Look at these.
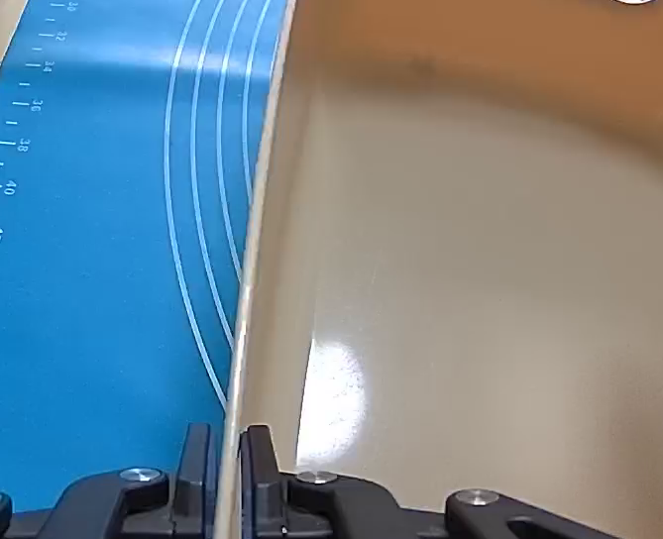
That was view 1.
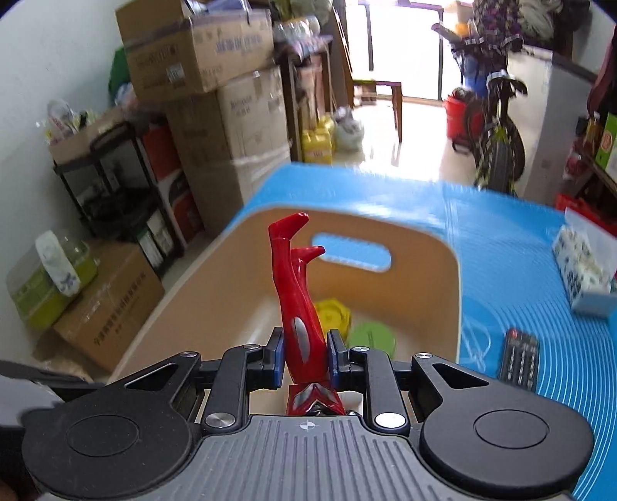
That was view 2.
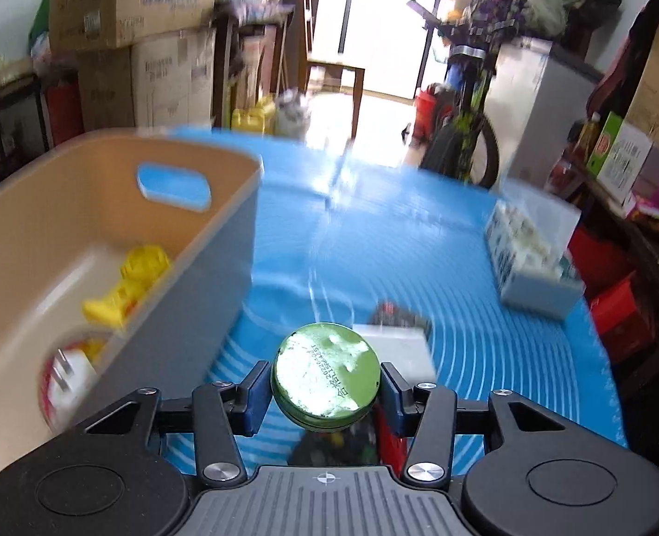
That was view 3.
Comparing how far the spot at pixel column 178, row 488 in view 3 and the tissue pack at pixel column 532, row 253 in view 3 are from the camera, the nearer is the spot at pixel column 178, row 488 in view 3.
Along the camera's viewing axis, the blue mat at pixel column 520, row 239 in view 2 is 37.6 centimetres out.
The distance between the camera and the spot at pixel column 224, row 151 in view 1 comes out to 27.5 centimetres.
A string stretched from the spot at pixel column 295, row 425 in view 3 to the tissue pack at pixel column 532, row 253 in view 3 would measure 27.8 centimetres.
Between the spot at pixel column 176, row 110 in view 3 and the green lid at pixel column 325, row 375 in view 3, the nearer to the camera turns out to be the green lid at pixel column 325, row 375 in view 3.
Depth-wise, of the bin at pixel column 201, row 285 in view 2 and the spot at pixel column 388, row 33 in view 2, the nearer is the bin at pixel column 201, row 285 in view 2.
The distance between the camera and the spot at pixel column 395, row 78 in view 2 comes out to 147.4 centimetres.
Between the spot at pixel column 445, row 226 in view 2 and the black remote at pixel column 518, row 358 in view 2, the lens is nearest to the black remote at pixel column 518, row 358 in view 2.
